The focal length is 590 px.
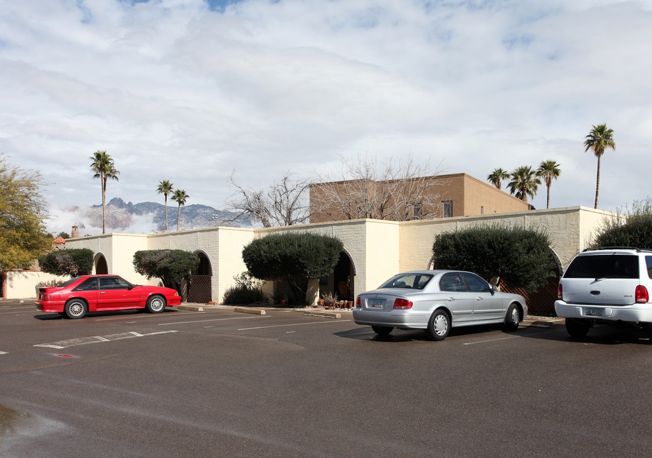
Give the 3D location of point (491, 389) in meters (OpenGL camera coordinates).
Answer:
(2.25, -2.18, -8.00)

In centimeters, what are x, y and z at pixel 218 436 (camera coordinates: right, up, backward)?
(-111, -214, -608)

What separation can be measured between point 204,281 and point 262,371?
778 inches

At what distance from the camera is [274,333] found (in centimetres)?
1479

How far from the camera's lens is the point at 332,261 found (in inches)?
924

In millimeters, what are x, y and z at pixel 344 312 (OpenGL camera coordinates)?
(654, -3017, -21250)

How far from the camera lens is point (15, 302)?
3334 centimetres

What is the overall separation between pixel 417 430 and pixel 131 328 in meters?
12.1

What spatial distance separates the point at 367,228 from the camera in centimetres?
2272

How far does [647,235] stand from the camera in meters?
17.2

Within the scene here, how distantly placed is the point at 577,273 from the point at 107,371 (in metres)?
9.70

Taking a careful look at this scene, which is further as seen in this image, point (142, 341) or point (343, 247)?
point (343, 247)

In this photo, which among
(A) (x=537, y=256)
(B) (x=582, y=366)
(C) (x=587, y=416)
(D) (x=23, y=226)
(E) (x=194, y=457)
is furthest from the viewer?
(D) (x=23, y=226)

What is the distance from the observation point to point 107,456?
5.46 metres

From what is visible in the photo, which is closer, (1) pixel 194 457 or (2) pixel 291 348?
(1) pixel 194 457

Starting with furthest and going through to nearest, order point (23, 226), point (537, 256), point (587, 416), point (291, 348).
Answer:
point (23, 226) → point (537, 256) → point (291, 348) → point (587, 416)

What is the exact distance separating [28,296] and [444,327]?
32998 millimetres

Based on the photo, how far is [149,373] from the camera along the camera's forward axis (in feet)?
31.3

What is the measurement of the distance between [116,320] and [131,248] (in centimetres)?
1657

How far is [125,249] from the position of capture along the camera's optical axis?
34.7 metres

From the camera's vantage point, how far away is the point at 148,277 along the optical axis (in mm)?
30062

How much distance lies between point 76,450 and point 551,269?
16.5 meters

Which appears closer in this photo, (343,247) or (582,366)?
(582,366)
